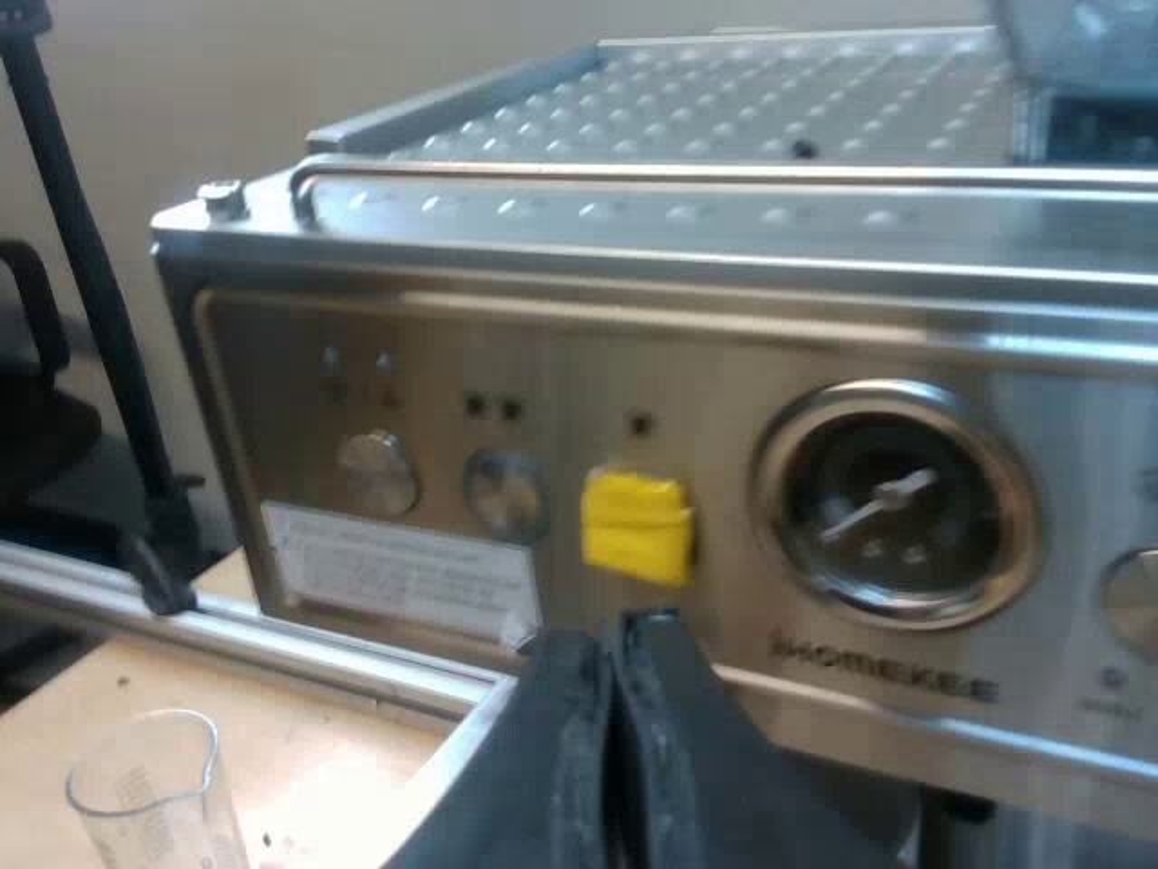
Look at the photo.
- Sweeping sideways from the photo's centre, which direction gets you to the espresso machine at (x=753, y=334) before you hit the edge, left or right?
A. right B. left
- A
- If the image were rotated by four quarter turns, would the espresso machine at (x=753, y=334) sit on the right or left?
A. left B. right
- B
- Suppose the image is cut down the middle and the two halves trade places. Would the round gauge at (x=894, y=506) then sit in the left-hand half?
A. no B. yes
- B
